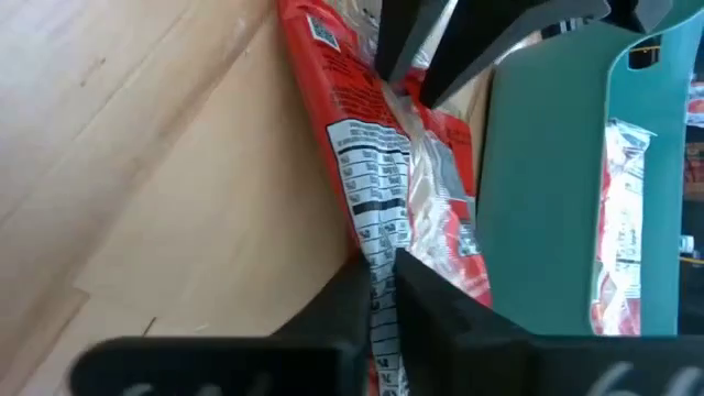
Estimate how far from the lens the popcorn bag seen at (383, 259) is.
roughly 3.8 in
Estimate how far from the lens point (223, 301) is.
roughly 4.0 in
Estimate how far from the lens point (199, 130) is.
roughly 3.7 in
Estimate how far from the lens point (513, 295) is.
roughly 8.3 in
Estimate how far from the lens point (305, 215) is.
roughly 4.9 in
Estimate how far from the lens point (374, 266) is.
roughly 3.7 in
